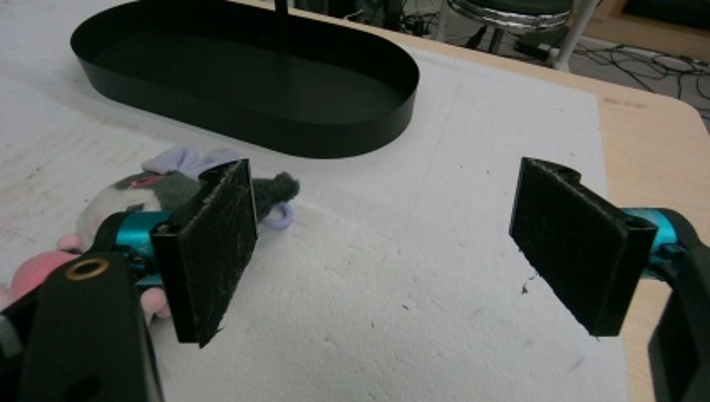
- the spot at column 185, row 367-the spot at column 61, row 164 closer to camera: the spot at column 185, row 367
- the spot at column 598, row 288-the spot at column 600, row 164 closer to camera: the spot at column 598, row 288
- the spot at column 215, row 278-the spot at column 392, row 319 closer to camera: the spot at column 215, row 278
